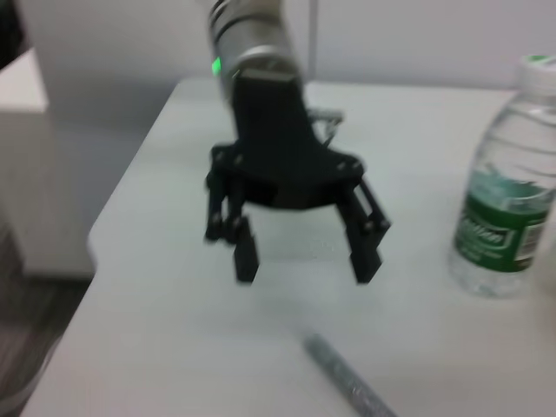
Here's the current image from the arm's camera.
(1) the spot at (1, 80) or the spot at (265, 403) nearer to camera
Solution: The spot at (265, 403).
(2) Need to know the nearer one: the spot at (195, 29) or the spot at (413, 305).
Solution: The spot at (413, 305).
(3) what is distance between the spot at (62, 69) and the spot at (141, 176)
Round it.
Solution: 0.37 m.
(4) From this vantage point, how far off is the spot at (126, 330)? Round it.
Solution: 0.36 m.
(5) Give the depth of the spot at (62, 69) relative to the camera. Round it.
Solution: 0.80 m.
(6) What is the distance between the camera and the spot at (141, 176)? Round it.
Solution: 0.53 m.
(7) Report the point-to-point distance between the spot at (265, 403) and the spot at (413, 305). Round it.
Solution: 0.14 m.
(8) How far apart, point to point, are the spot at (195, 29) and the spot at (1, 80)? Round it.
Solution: 0.79 m.
